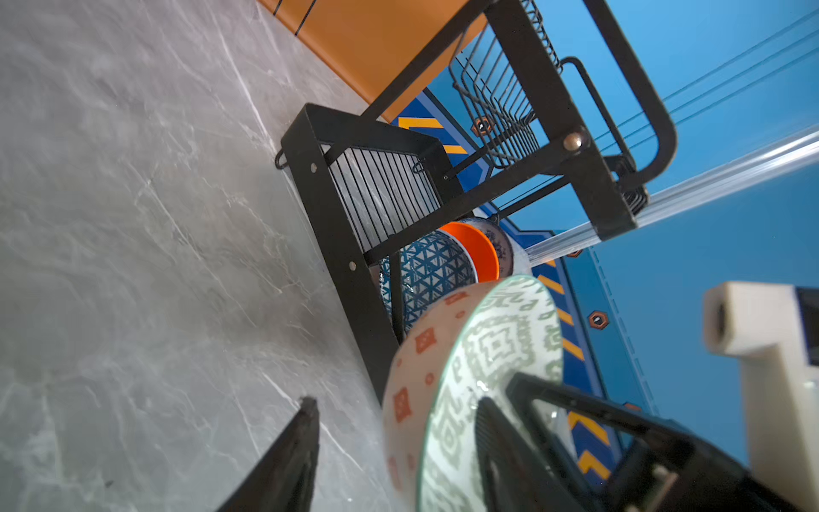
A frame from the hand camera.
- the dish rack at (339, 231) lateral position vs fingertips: Left 2.0 inches
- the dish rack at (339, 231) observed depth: 10.4 inches
